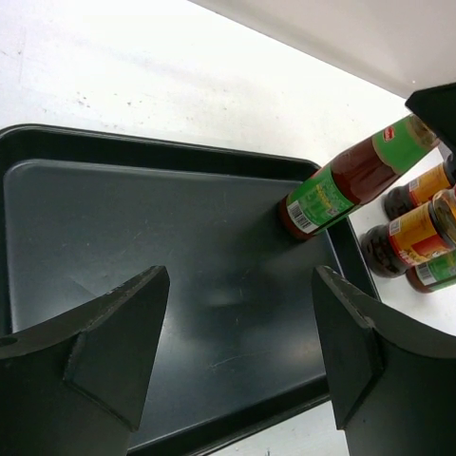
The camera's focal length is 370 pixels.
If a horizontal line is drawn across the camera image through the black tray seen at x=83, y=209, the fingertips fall below it.
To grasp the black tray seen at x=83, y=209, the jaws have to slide left.
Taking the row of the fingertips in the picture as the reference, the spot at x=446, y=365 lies below it.
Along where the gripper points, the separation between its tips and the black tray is 0.11 m.
